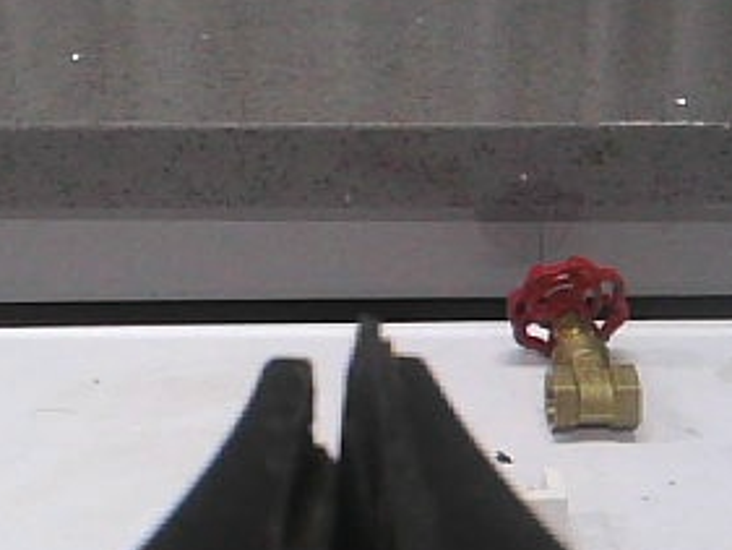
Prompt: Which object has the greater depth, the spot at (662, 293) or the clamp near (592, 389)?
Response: The spot at (662, 293) is farther.

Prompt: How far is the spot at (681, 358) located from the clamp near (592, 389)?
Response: Roughly 8.3 cm.

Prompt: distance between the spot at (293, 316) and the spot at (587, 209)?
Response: 14.3 cm

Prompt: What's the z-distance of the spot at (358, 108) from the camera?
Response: Estimated at 57.4 cm.

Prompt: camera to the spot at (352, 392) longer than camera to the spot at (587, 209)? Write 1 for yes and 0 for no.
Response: 0

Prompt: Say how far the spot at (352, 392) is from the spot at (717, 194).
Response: Around 46.7 cm.

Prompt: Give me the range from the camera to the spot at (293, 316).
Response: That's 59.3 cm.

